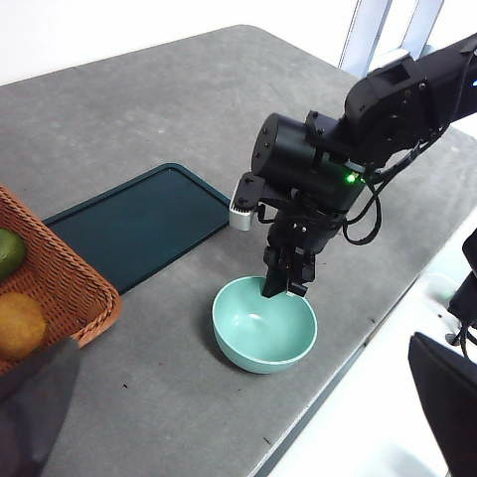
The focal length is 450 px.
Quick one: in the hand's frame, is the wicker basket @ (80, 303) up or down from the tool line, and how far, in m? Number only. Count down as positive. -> 0.175
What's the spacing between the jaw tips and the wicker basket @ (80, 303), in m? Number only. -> 0.429
